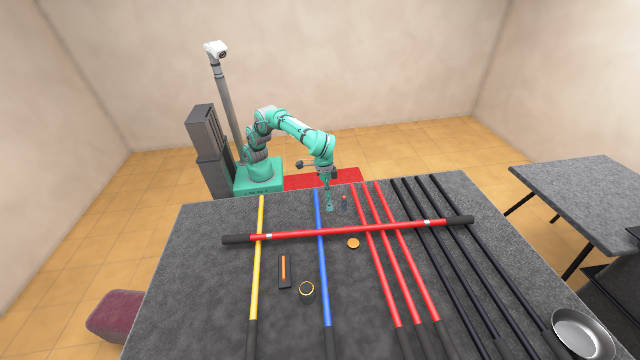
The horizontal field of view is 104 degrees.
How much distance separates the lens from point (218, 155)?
4.451 feet

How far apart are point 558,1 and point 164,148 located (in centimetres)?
443.5

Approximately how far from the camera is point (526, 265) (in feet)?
3.474

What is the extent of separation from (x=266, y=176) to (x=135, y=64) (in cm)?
229.6

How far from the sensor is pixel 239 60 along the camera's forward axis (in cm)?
275.4

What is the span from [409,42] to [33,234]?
3916 mm

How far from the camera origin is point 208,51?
4.080 ft

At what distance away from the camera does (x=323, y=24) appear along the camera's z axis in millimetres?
2637

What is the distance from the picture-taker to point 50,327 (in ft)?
5.475

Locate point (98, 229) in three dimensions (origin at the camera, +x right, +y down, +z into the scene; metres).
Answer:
(-2.011, 0.449, 2.303)

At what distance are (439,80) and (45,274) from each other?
4.318 metres

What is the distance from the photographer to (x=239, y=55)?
2723 millimetres

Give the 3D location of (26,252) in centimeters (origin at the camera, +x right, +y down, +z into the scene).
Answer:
(-224.4, 55.4, 193.9)

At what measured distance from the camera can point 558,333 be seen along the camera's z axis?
2.821ft

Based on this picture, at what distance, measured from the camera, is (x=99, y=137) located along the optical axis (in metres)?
2.786

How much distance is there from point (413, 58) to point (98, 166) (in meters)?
3.710

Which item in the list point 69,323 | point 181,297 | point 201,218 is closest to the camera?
point 181,297

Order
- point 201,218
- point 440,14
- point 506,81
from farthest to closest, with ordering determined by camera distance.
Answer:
point 506,81 > point 440,14 > point 201,218

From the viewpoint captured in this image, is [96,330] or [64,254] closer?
[96,330]

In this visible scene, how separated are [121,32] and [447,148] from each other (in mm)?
3625

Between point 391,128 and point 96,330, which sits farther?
point 391,128

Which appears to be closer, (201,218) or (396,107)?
(201,218)

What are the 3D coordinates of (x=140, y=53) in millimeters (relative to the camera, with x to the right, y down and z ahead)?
(-1838, -1295, 2598)
